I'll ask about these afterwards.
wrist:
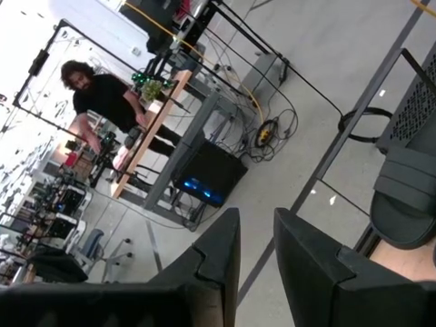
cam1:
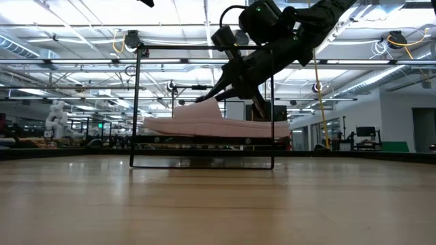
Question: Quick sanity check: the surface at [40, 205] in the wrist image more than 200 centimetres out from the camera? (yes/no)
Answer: yes

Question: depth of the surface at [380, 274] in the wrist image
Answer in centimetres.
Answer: 6

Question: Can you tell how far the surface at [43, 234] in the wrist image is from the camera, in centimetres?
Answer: 400

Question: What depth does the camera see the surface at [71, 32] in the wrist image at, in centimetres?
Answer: 304

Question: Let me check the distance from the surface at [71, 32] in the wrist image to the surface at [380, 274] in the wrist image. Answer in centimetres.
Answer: 362

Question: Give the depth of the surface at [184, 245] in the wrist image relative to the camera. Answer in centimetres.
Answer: 292

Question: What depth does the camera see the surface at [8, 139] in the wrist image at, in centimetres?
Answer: 355

